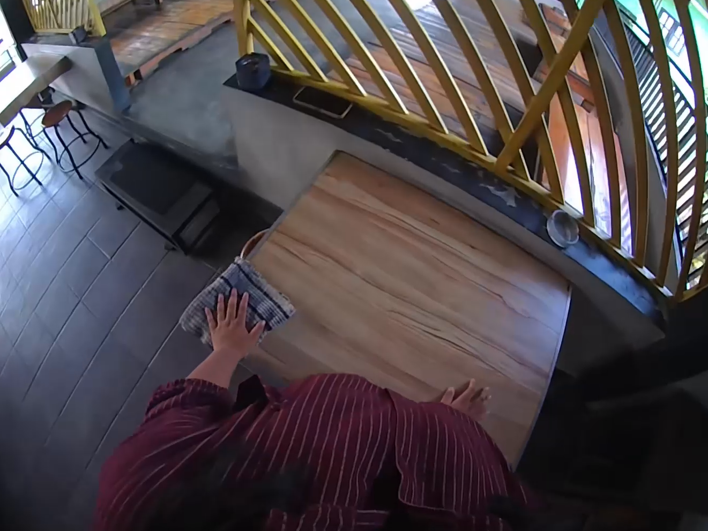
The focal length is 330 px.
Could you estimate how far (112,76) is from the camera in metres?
1.29

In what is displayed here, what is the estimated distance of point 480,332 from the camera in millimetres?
732

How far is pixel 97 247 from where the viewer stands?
1.54m

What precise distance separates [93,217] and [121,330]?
89.5 cm

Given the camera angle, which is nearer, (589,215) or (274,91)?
(589,215)

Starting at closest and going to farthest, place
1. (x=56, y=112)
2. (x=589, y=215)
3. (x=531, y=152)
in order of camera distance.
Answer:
(x=589, y=215)
(x=531, y=152)
(x=56, y=112)

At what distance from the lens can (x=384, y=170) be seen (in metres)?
0.89

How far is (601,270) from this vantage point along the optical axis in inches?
31.45

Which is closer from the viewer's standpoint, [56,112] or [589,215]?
[589,215]

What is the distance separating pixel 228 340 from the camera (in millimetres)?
633

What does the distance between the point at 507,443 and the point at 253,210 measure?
1.59 meters

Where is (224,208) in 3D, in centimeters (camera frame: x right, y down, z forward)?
(-69.2, -30.4, 164.7)

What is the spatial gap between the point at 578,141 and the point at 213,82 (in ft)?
5.81

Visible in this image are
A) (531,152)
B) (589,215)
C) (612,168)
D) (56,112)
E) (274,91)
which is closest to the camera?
(612,168)

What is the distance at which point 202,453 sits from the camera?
192 mm

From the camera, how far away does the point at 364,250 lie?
0.78 meters

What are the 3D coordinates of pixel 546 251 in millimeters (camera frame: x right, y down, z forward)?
(548, -37, 817)

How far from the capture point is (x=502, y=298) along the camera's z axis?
2.621ft

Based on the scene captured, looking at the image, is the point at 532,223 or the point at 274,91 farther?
the point at 274,91

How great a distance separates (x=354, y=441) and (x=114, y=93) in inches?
85.64

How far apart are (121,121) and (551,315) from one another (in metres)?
2.36

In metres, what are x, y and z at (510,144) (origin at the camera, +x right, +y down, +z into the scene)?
(0.419, -0.315, 0.758)

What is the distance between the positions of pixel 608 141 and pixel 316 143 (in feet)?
2.81
